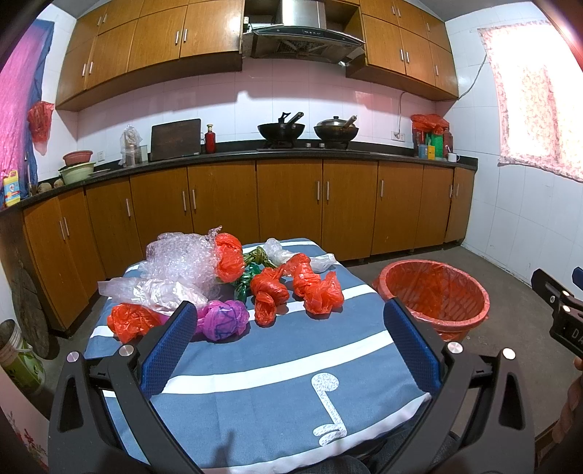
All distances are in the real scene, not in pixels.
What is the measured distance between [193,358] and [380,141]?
6.731ft

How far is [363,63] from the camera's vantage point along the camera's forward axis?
123.5 cm

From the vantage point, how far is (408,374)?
224mm

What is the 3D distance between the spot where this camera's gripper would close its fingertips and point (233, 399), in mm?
181

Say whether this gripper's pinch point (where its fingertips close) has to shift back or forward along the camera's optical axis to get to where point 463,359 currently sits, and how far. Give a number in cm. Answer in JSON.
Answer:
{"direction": "back", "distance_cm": 7.8}

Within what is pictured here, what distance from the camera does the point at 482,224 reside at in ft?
4.76

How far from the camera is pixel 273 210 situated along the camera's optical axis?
1.24 m

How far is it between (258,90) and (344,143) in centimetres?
78.1

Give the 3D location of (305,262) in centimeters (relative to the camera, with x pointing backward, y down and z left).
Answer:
(-41.5, 4.7, -2.7)

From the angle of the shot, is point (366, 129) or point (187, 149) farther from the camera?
point (366, 129)

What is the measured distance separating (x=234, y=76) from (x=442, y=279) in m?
1.82

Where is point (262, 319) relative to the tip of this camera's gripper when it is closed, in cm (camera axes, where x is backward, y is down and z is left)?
(-20.1, 9.3, 4.4)

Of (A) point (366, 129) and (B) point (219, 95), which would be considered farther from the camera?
(A) point (366, 129)

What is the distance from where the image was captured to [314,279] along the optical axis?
39.4 cm

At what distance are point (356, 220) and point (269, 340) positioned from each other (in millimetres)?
1180

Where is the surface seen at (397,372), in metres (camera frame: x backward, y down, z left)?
(-0.230, 0.176, -0.138)

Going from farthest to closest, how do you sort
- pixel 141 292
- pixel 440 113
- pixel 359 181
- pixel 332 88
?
pixel 440 113 > pixel 332 88 > pixel 359 181 > pixel 141 292

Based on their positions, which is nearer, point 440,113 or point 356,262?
point 356,262

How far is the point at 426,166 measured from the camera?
1337 millimetres

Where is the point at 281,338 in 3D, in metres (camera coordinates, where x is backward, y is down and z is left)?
(-0.307, 0.149, 0.015)

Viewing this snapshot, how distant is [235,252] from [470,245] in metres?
2.16

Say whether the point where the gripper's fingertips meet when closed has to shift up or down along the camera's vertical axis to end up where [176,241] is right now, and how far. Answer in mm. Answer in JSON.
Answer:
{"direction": "up", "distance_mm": 27}

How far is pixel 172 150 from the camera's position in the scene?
1.42 m

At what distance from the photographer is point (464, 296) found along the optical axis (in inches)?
16.79

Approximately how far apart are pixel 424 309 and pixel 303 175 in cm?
92.2

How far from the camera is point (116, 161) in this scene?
1365mm

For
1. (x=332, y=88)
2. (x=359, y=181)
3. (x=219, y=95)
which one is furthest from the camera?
(x=332, y=88)
